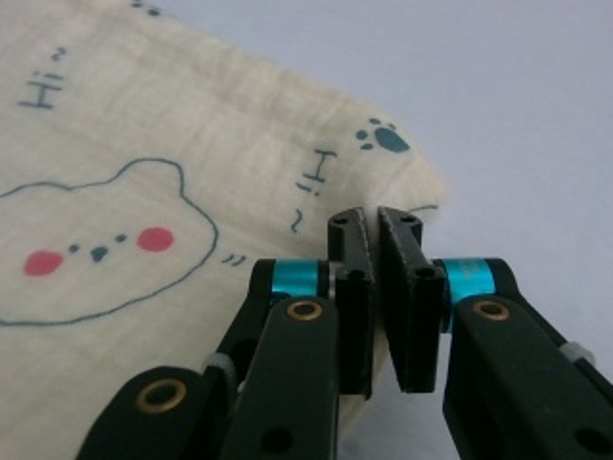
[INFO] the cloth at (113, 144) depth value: 4.6 in
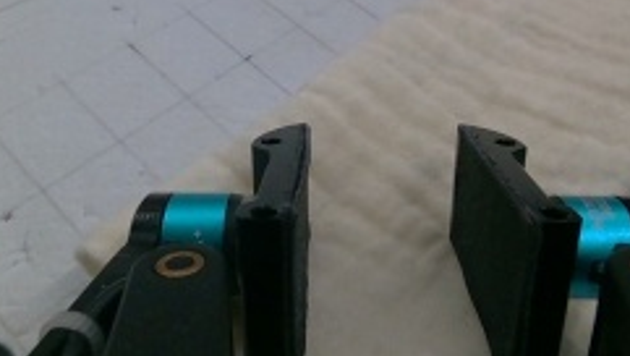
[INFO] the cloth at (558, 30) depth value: 6.7 in
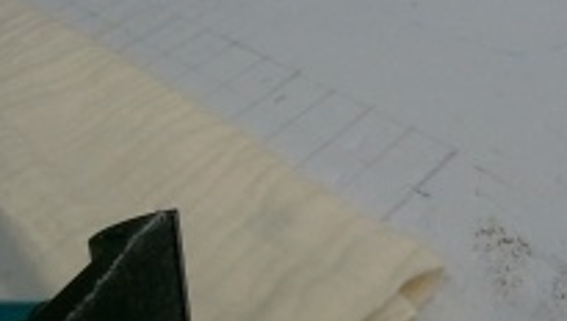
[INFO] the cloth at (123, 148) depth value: 8.3 in
